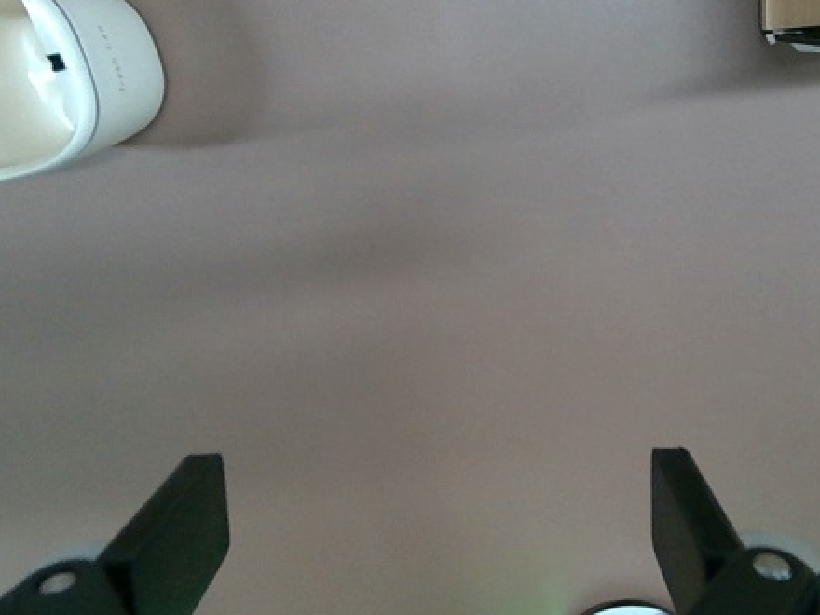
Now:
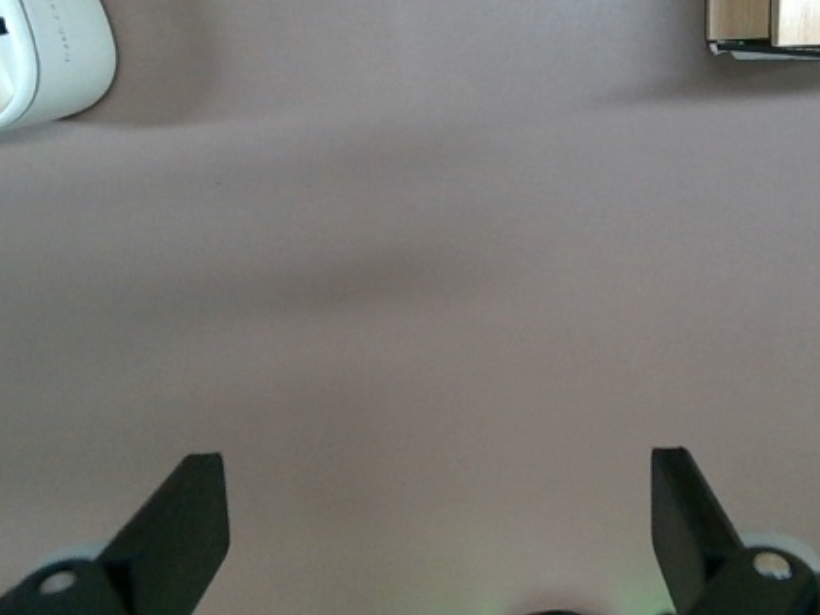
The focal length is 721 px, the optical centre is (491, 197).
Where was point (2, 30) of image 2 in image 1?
[60, 66]
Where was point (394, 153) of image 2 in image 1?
[447, 160]
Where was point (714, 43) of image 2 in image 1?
[771, 34]
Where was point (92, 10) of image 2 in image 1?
[138, 33]
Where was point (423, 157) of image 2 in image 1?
[477, 162]
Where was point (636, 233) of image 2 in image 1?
[694, 228]
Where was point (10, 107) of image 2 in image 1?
[73, 142]
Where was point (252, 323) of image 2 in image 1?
[313, 335]
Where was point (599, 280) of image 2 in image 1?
[658, 276]
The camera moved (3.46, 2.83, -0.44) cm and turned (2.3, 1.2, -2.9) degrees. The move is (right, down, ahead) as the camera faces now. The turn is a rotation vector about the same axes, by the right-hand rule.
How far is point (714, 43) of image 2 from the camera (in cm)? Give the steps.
Same point in image 1: (771, 34)
Lens distortion: small
Without the rotation = (771, 34) rotated by (-2.3, -1.2, 2.9) degrees = (759, 79)
Shift in x = 759 - 714 = 45 px
Pixels from centre = 759 - 491 = 268 px
Depth = (focal length * move right - pixels from centre * move ahead) / shift = (721 * 3.46 - 268 * (-0.44)) / 45 = (2494.66 - (-117.92)) / 45 = 2612.58 / 45 = 58.1 cm
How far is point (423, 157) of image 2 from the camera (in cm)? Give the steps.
Same point in image 1: (477, 162)
Lens distortion: small
Without the rotation = (477, 162) rotated by (-2.3, -1.2, 2.9) degrees = (463, 190)
Shift in x = 463 - 423 = 40 px
Pixels from centre = 463 - 491 = -28 px
Depth = (focal length * move right - pixels from centre * move ahead) / shift = (721 * 3.46 - (-28) * (-0.44)) / 40 = (2494.66 - 12.32) / 40 = 2482.34 / 40 = 62.1 cm
